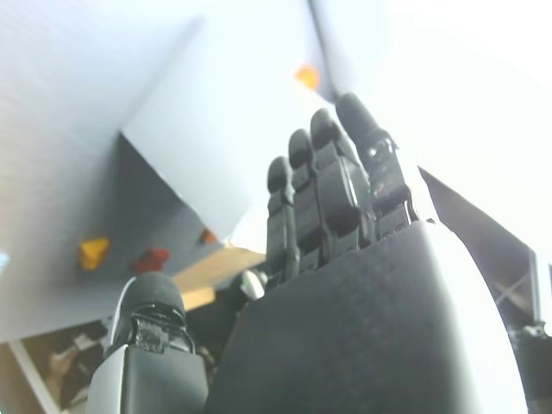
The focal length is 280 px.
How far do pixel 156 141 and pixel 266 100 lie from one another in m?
0.11

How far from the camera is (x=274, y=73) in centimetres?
24.5

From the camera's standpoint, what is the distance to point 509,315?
0.47m

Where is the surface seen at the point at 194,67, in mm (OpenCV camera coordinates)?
(-94, -143, 266)

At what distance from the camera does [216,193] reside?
246 millimetres

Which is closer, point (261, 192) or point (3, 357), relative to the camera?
point (261, 192)

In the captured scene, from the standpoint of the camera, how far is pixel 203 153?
25.4 cm

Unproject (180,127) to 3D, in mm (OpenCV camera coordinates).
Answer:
(-106, -86, 263)

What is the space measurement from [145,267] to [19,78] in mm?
338

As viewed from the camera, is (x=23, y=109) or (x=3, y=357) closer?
(x=23, y=109)

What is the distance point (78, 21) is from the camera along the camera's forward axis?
0.20 metres

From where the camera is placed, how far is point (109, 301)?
1.635 feet

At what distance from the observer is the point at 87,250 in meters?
0.36

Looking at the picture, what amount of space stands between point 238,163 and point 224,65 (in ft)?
0.31

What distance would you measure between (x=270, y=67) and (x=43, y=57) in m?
0.17

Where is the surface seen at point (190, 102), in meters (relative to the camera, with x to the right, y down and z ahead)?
(-0.097, -0.109, 0.263)

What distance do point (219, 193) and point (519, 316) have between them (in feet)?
1.69

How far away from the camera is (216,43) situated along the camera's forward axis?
10.33 inches

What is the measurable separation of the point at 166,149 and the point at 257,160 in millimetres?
93

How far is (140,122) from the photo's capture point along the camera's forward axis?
277 millimetres
